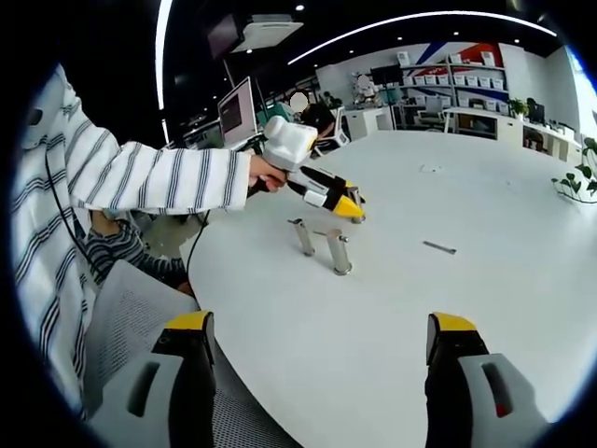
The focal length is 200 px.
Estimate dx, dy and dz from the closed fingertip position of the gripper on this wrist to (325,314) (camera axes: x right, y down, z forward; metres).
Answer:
(0.012, 0.039, 0.091)

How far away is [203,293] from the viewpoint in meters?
0.300

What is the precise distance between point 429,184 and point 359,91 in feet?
15.794

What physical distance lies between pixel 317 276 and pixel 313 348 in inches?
4.19

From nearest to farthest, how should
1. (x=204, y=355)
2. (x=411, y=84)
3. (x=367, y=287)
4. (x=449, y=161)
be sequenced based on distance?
(x=204, y=355) < (x=367, y=287) < (x=449, y=161) < (x=411, y=84)

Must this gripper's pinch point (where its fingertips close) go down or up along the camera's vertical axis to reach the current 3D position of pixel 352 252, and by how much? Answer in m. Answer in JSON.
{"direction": "up", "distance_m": 0.026}

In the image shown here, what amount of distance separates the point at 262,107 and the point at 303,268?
1993 millimetres

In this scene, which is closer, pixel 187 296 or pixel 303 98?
pixel 187 296

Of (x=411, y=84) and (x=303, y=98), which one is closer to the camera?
(x=303, y=98)

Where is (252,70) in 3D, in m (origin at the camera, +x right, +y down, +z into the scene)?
(-0.624, -1.671, 1.524)

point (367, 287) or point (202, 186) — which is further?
point (202, 186)

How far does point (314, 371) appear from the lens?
16.0 centimetres

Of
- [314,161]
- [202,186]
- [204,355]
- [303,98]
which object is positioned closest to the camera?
[204,355]

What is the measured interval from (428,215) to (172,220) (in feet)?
15.062

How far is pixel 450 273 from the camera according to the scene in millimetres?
200

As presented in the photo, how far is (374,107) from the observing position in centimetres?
336.0

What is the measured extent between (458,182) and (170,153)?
1.915 feet

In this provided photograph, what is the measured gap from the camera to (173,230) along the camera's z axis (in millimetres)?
2999

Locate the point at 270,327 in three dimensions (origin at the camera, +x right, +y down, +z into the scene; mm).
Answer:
(-50, 122, 219)

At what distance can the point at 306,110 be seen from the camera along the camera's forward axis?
2.066 metres

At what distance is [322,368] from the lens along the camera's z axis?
16.1 centimetres

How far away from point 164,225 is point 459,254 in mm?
4740

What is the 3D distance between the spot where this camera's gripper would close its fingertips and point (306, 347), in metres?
0.091

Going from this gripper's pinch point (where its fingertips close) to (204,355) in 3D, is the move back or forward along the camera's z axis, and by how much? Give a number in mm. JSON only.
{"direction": "back", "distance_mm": 60}

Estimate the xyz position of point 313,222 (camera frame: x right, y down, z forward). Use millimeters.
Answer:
(5, -11, 388)

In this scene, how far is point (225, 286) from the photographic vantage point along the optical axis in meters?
0.304

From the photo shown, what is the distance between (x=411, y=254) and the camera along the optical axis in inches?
9.81
